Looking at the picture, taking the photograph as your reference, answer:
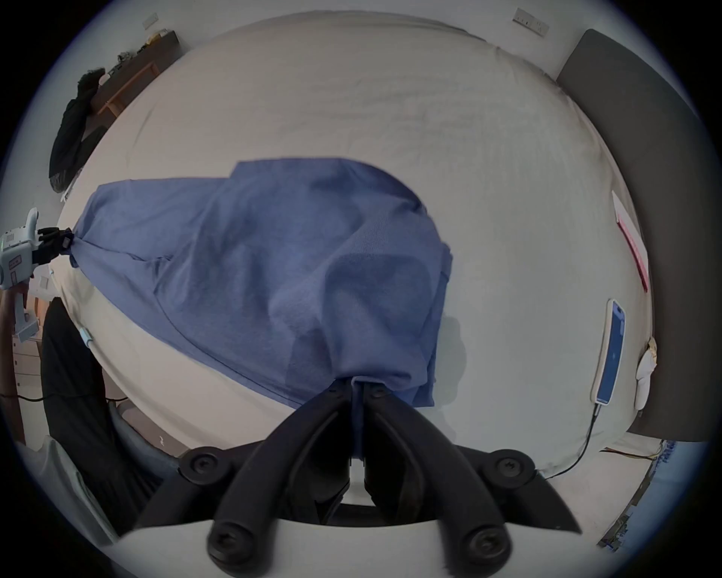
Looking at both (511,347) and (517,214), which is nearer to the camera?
(511,347)

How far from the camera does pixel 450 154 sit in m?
0.191

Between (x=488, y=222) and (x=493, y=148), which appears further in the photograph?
(x=493, y=148)

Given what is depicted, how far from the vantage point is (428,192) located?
0.180 m

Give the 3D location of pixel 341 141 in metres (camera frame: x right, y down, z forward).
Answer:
(-0.021, -0.154, 0.188)

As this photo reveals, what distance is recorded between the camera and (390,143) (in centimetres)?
19.0

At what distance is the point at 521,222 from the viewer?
0.180 metres

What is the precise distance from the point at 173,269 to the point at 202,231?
0.051 m

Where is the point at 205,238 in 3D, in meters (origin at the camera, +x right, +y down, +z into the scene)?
(-0.145, -0.047, 0.161)

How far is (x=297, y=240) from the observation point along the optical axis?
16.4 centimetres

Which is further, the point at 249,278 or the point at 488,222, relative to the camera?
the point at 488,222

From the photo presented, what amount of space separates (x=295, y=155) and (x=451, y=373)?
248mm

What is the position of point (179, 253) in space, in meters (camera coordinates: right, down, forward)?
(-0.181, -0.035, 0.160)

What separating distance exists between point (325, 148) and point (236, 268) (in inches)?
5.74

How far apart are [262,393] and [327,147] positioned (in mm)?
234

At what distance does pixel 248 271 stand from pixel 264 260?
17 millimetres

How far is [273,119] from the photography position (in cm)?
19.5

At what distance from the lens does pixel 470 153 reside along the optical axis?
0.193m

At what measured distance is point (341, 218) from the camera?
0.541 feet

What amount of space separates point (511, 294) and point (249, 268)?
0.233 metres

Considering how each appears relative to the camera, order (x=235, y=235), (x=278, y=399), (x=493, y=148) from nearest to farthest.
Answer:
1. (x=278, y=399)
2. (x=235, y=235)
3. (x=493, y=148)

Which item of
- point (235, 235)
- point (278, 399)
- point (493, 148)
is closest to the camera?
point (278, 399)

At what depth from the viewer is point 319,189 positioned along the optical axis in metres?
0.171
